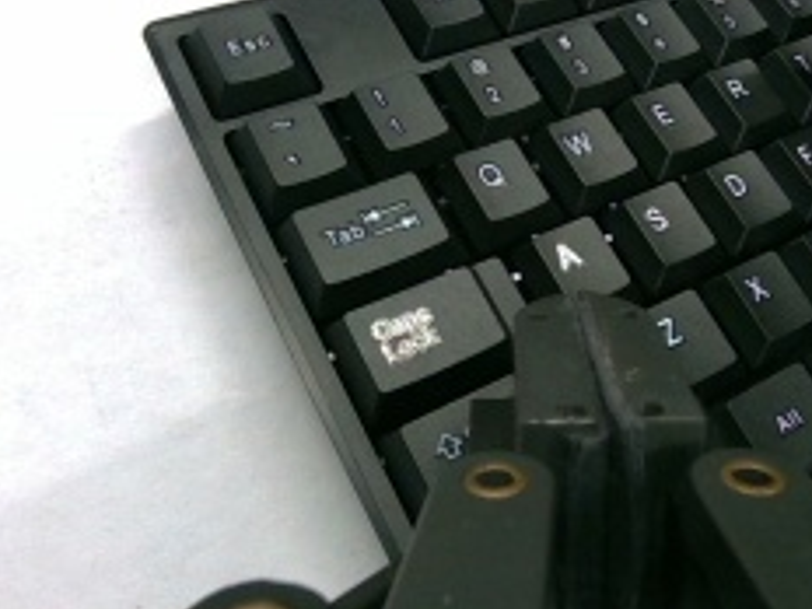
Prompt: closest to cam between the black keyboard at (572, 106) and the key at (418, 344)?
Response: The key

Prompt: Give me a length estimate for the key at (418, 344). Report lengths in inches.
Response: 1.0 inches

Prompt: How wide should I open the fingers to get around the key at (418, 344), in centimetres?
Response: 1.8 centimetres

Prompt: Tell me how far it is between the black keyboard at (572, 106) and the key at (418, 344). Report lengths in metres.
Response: 0.057 metres

